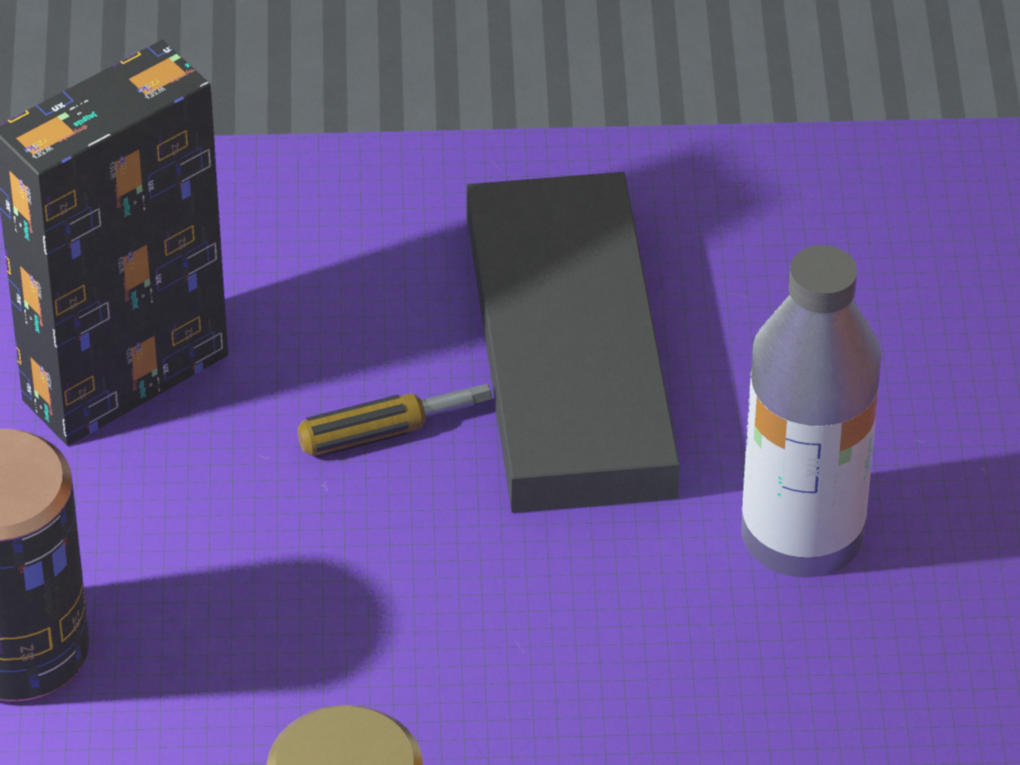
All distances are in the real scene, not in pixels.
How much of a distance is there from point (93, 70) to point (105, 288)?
5.068ft

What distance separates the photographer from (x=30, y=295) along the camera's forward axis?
6.808 ft

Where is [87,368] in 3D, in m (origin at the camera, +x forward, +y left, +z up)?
(2.105, 0.202, 0.007)

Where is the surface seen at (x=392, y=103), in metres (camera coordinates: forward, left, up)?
(3.574, 0.096, 0.227)

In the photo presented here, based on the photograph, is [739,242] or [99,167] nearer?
[99,167]

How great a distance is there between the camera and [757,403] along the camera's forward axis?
2013 millimetres

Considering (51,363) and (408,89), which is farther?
(408,89)

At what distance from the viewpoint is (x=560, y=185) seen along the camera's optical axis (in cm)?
221.7

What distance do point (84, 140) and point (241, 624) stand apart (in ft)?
0.783

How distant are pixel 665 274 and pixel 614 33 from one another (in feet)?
4.720

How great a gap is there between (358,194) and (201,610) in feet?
0.931

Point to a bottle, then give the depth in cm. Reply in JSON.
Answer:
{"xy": [811, 422], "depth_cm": 199.7}

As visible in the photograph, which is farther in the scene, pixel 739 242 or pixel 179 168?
pixel 739 242

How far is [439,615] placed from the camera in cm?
206.1

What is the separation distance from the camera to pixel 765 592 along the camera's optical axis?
207.1 centimetres

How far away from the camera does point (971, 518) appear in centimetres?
210.3

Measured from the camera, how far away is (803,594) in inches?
81.52

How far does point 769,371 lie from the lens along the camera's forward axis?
6.535 feet
